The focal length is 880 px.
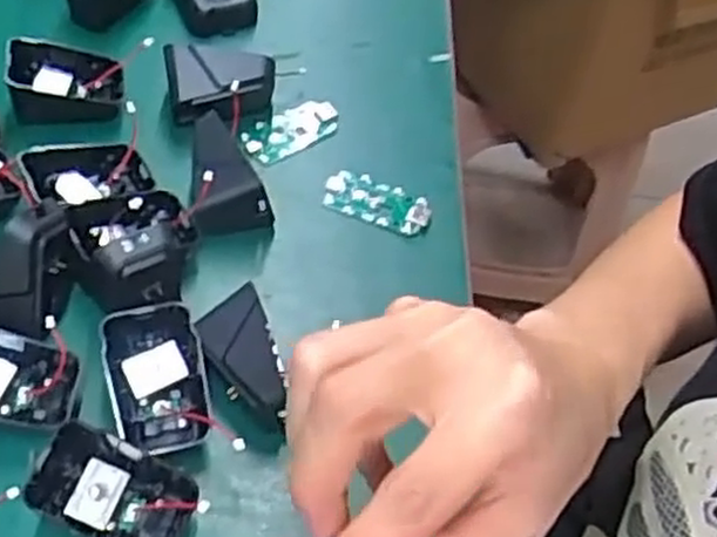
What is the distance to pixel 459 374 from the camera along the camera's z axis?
237 mm

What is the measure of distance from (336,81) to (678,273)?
0.933ft

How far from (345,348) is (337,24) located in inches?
16.77

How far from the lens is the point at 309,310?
482 mm

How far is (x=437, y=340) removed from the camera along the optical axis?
241mm

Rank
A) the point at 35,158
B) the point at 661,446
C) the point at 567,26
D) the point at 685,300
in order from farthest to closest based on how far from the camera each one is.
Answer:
the point at 567,26, the point at 35,158, the point at 685,300, the point at 661,446

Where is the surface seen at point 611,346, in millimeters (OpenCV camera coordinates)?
(90, 28, 317)

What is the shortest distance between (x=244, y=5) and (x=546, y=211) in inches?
43.41

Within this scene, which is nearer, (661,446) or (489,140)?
(661,446)

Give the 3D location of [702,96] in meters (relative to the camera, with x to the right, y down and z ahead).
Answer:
(0.391, -0.196, 1.013)

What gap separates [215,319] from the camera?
0.430m

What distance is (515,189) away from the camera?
1613 mm

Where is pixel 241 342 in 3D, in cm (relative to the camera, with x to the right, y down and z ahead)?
(-5.6, 3.6, 41.9)

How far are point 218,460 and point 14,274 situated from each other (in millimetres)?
133

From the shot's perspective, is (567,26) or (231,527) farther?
(567,26)

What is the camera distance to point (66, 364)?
1.396ft

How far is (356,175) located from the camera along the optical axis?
54.1cm

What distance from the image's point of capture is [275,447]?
435 mm

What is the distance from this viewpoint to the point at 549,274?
128.2 cm

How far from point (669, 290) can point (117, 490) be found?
25.4 centimetres

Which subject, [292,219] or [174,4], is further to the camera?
[174,4]

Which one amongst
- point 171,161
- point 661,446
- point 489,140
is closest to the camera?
point 661,446

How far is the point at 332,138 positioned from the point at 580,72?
1.474 ft
